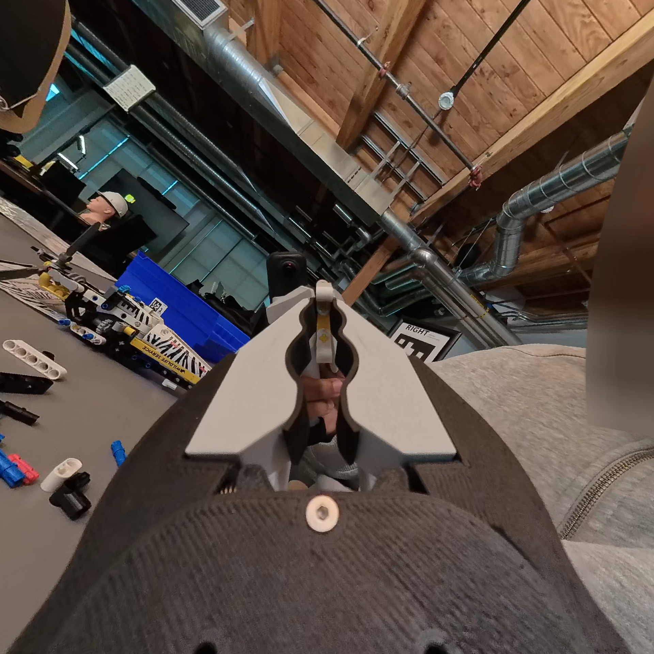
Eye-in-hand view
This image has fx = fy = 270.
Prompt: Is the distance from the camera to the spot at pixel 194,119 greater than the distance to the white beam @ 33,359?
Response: yes

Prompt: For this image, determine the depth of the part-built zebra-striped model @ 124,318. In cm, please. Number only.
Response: 28.9

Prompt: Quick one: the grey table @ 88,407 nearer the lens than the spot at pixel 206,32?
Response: yes

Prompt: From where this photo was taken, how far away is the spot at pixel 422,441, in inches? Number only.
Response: 2.6

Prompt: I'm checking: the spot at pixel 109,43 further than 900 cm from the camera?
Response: no

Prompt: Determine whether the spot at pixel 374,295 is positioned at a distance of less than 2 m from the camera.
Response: no

